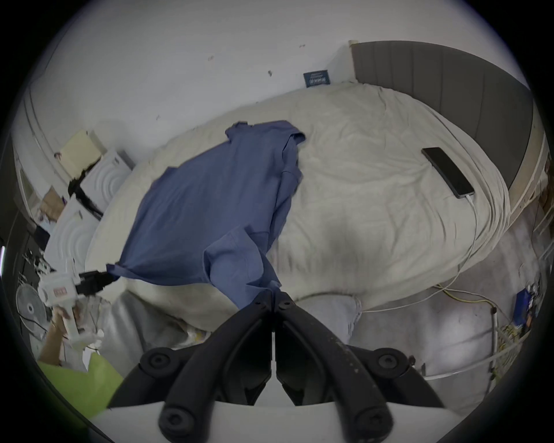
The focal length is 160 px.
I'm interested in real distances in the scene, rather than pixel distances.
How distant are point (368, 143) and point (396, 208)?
0.657ft

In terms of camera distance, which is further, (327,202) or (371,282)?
(327,202)

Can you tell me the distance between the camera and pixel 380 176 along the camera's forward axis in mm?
267

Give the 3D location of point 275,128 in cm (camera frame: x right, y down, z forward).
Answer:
(-0.6, -28.2, 44.5)

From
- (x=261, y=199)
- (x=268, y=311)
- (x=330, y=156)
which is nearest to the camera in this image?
(x=268, y=311)

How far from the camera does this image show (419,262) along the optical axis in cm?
17.0

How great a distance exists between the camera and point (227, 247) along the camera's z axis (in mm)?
140

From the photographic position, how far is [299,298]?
0.677ft

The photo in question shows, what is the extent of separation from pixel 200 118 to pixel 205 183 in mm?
1031

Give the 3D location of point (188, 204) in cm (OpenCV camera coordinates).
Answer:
(-21.9, -4.2, 36.8)

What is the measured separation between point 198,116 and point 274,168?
114.7 centimetres

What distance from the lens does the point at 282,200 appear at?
11.44 inches

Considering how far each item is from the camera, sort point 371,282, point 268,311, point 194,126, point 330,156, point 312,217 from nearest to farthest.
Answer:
1. point 268,311
2. point 371,282
3. point 312,217
4. point 330,156
5. point 194,126

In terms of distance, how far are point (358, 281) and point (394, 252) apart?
0.069m

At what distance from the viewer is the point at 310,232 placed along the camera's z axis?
24.7cm

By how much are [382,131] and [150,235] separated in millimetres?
679

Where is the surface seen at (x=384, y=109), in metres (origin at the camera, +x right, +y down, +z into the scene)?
(0.366, -0.382, 0.390)

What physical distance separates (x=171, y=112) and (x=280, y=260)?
144.1 cm

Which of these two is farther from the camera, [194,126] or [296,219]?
[194,126]

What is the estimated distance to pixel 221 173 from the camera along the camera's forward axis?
393 mm

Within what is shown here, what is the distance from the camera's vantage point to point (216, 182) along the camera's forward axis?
0.379 meters

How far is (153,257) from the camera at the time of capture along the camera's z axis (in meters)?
0.297

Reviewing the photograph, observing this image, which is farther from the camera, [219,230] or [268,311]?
[219,230]
